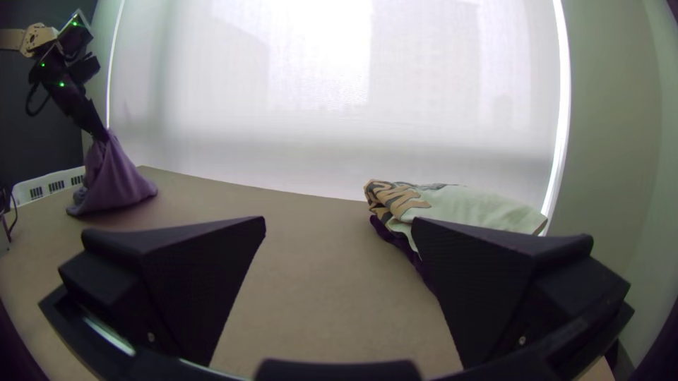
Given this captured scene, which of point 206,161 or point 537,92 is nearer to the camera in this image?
point 537,92

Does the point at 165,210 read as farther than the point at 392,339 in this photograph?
Yes

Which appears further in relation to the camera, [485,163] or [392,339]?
[485,163]

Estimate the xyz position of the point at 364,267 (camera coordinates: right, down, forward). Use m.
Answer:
(0.035, 0.148, 0.315)

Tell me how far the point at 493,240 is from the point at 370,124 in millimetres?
566

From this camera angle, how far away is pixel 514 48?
49.1cm

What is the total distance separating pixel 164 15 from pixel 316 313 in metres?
1.10

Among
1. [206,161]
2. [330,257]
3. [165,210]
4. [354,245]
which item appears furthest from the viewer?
[206,161]

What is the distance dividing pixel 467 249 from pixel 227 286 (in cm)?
8.2

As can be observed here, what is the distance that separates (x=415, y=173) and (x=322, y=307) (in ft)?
1.49

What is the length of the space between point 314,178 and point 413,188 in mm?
315

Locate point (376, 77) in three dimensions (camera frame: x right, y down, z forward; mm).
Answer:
(94, -214, 583)

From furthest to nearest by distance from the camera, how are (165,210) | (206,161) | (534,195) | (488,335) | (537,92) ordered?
(206,161), (534,195), (537,92), (165,210), (488,335)

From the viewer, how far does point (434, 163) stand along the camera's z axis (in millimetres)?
599

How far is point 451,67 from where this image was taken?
54.3 cm

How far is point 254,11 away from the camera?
23.41 inches

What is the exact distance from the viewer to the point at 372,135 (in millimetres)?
613

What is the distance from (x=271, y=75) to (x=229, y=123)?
0.20 meters

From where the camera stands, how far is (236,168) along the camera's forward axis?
698mm

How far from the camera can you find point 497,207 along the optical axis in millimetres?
305

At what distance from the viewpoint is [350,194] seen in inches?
25.60

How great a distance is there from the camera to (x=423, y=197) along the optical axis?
385 mm

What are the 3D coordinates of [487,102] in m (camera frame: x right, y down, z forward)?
(0.391, -0.157, 0.543)
